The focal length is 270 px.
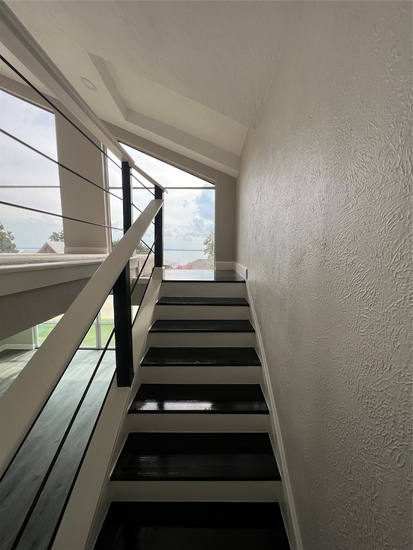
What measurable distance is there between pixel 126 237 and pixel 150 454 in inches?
42.1

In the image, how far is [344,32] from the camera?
2.32ft

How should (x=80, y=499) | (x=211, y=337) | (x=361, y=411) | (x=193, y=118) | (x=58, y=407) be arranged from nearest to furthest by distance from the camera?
(x=361, y=411) < (x=80, y=499) < (x=211, y=337) < (x=193, y=118) < (x=58, y=407)

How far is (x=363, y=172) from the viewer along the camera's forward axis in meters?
0.63

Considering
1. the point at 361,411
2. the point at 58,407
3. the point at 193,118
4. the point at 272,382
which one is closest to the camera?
the point at 361,411

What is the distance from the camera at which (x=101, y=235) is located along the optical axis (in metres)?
5.04

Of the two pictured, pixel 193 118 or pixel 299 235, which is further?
pixel 193 118

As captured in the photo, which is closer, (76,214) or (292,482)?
(292,482)

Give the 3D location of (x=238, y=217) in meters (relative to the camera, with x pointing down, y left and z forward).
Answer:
(-0.82, -0.45, 3.84)

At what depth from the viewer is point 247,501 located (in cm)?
125

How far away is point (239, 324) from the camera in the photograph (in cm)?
205

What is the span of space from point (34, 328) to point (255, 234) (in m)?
7.92

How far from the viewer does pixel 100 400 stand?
480 centimetres

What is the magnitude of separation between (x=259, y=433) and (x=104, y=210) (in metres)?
4.64

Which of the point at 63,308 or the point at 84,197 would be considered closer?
the point at 63,308

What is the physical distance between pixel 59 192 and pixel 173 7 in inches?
167

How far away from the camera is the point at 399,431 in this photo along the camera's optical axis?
20.1 inches

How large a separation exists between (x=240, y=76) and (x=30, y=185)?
438 cm

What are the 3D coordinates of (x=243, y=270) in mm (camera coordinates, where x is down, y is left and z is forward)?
(-47, -390, 2844)

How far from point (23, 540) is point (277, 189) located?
2.94 m

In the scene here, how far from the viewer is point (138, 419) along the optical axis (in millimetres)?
1448

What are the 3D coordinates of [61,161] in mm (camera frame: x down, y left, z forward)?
(-2077, 2649, 4949)

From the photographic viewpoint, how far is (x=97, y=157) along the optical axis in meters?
4.95
